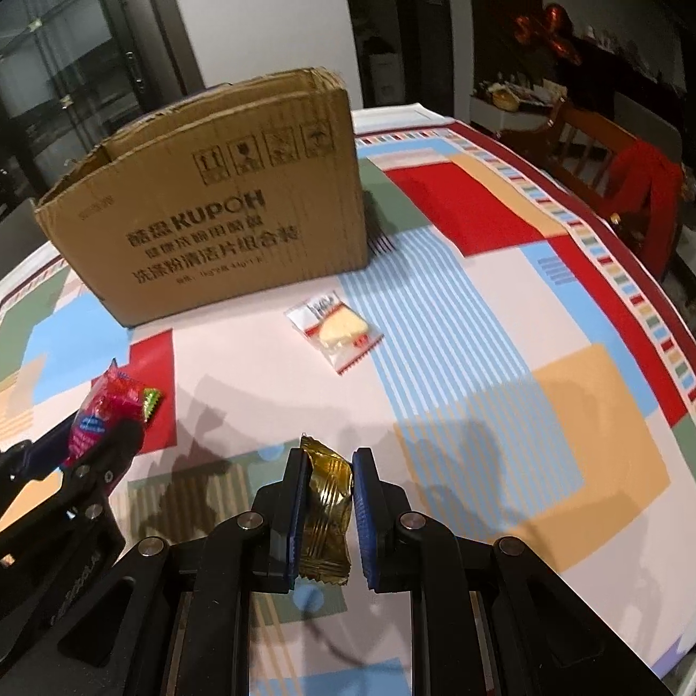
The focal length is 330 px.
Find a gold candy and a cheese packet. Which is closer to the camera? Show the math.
Gold candy: pixel (325, 561), depth ≈ 10.1 cm
Cheese packet: pixel (331, 327), depth ≈ 22.3 cm
Comparison: 10.1 < 22.3
Answer: gold candy
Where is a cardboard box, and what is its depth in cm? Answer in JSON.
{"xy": [231, 191], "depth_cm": 17.6}
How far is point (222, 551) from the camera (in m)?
0.062
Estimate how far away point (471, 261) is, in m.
0.247
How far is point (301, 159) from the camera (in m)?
0.164
